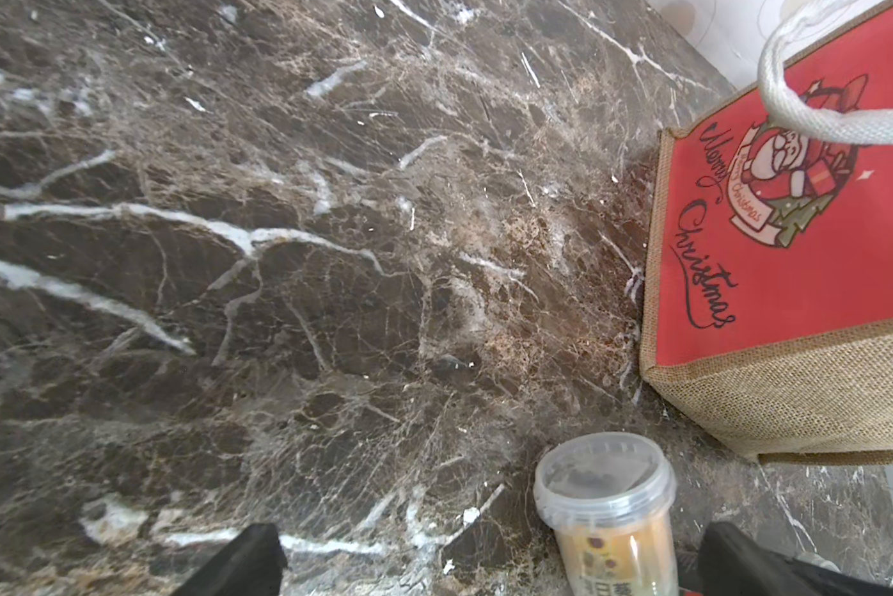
Suppose a robot must pull the white handle at 888,124, not push it, so it lines up with the image centre. Which side of the white handle at 888,124 should the gripper hold, right or left?
Left
Looking at a transparency of this image from its reverse side, is the white handle at 888,124 to the left or right?
Left
